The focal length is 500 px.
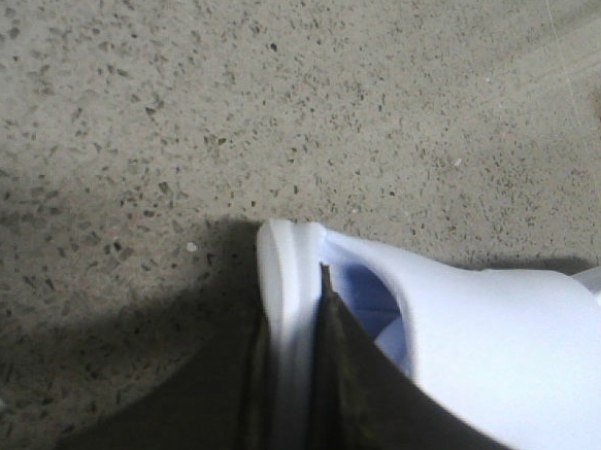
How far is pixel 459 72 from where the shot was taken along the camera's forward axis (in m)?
0.261

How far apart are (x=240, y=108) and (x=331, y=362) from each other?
0.322ft

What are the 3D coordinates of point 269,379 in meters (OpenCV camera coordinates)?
(-0.007, 0.033, 0.109)

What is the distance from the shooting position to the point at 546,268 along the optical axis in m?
0.266

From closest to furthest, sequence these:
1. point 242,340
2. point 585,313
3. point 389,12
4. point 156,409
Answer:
point 156,409, point 242,340, point 585,313, point 389,12

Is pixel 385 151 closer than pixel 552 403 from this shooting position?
No

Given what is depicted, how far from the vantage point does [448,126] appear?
24.2cm

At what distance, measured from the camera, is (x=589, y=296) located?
0.212m

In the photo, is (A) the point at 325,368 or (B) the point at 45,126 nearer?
(A) the point at 325,368

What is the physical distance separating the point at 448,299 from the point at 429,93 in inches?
4.56

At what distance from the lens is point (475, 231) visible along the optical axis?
0.233 m

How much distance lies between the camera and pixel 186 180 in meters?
0.144

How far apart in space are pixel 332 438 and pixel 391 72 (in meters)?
0.177

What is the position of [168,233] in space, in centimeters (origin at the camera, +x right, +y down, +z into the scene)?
(-3.6, 0.2, 13.7)

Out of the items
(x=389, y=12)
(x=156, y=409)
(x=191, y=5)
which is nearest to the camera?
(x=156, y=409)

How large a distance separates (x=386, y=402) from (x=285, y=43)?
0.144 meters

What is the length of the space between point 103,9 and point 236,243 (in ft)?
0.249

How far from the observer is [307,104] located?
0.184m

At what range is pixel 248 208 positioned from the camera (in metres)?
0.156

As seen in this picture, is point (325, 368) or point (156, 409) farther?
point (325, 368)

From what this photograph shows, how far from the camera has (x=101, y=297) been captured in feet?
0.401

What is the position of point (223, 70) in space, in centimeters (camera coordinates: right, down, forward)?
(-2.5, -5.0, 16.3)
